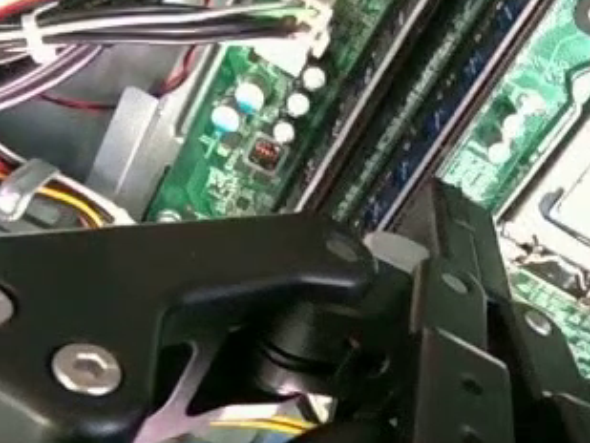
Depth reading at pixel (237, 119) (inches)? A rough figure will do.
~9 inches.

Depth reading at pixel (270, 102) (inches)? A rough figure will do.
~9 inches.

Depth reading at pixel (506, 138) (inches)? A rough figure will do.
~8 inches.

